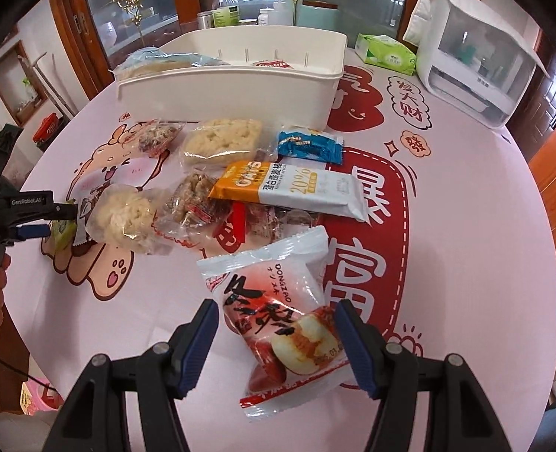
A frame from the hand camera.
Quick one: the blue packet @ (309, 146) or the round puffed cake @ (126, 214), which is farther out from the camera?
the blue packet
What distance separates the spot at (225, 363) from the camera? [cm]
roughly 14.5 cm
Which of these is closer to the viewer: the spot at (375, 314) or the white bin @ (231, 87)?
the spot at (375, 314)
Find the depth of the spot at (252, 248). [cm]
roughly 18.8 cm
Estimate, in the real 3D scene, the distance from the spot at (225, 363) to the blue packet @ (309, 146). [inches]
roughly 8.4 in
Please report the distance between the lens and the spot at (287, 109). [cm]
roughly 22.3 cm
